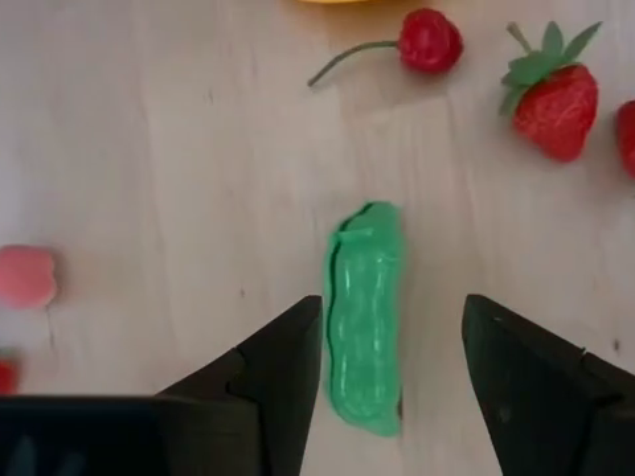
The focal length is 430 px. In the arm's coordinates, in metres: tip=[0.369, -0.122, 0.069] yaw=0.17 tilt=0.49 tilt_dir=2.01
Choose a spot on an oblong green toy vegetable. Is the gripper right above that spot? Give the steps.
Oblong green toy vegetable: at (364, 317)
Spot straight below the gripper: (391, 310)
Gap right in the image ≈ -0.010 m
Gap up in the image ≈ -0.002 m
Image right, in the arm's axes = (cos(yaw), sin(yaw)) = (cos(0.17), sin(0.17)) = (0.986, 0.169)
Image up, in the arm's axes = (-sin(yaw), cos(yaw)) = (-0.169, 0.986)
Move = gap right × image right + gap up × image up = -0.010 × (0.986, 0.169) + (-0.002) × (-0.169, 0.986) = (-0.010, -0.004) m
Target = tip + move = (0.369, -0.122) + (-0.010, -0.004) = (0.359, -0.126) m
Distance to move = √((-0.010)² + (-0.004)²) = 0.011 m
Lined up (within 0.02 m)? 0.011 < 0.02, so yes
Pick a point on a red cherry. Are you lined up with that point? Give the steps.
Red cherry: at (427, 37)
Spot straight below the gripper: (391, 310)
Gap right in the image ≈ 0.016 m
Gap up in the image ≈ 0.107 m
Image right, in the arm's axes = (cos(yaw), sin(yaw)) = (cos(0.17), sin(0.17)) = (0.986, 0.169)
Image up, in the arm's axes = (-sin(yaw), cos(yaw)) = (-0.169, 0.986)
Move = gap right × image right + gap up × image up = 0.016 × (0.986, 0.169) + 0.107 × (-0.169, 0.986) = (-0.002, 0.108) m
Target = tip + move = (0.369, -0.122) + (-0.002, 0.108) = (0.367, -0.014) m
Distance to move = √((-0.002)² + 0.108²) = 0.108 m
Lined up (within 0.02 m)? 0.108 ≥ 0.02, so no
